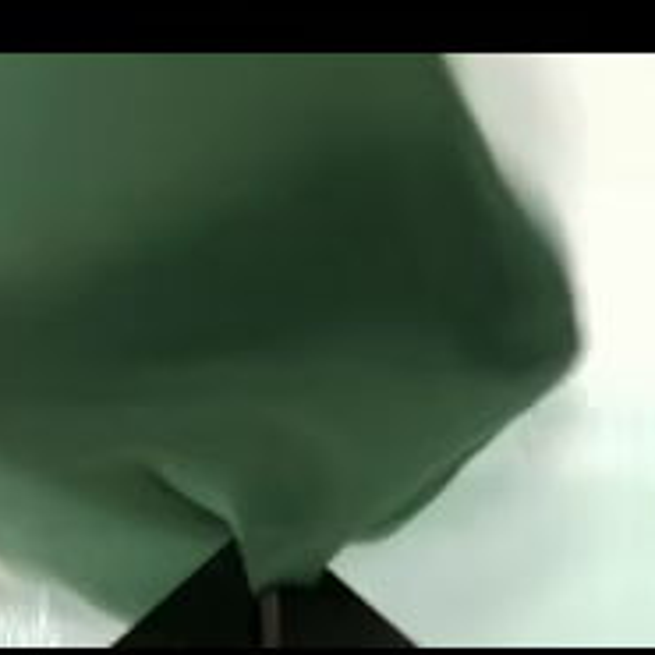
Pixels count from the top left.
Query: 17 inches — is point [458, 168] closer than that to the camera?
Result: Yes
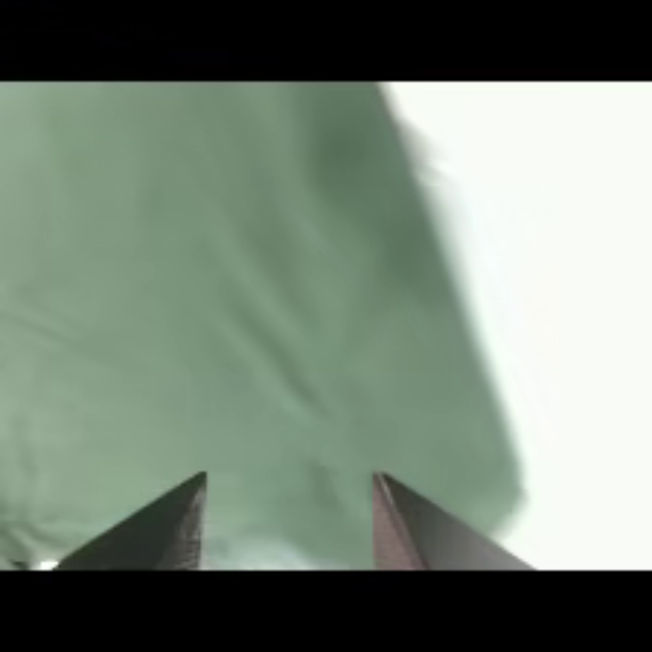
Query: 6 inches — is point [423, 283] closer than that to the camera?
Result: No
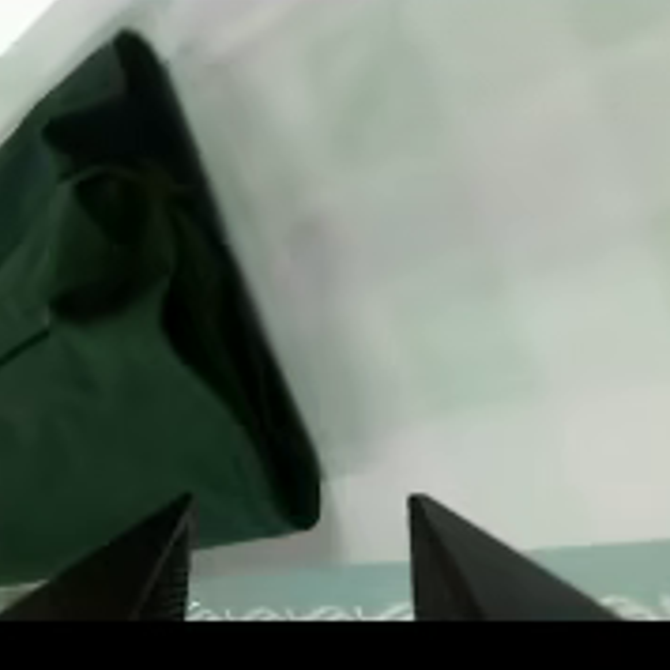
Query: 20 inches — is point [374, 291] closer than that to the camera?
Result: Yes
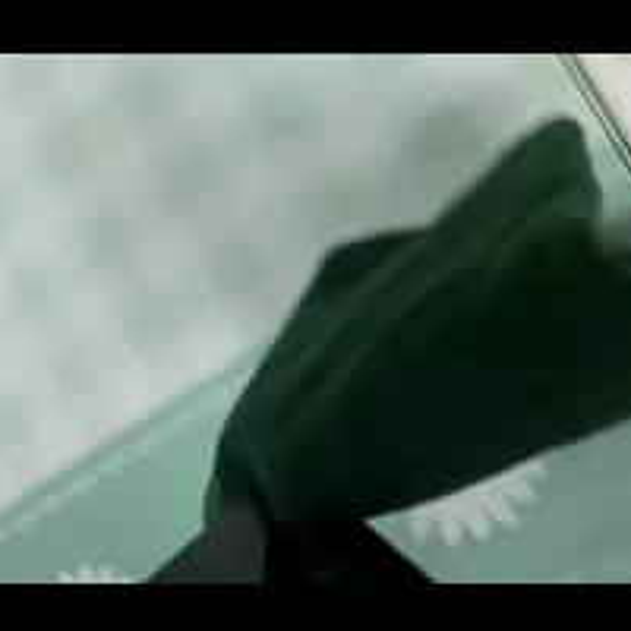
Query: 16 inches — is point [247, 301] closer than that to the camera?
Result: No
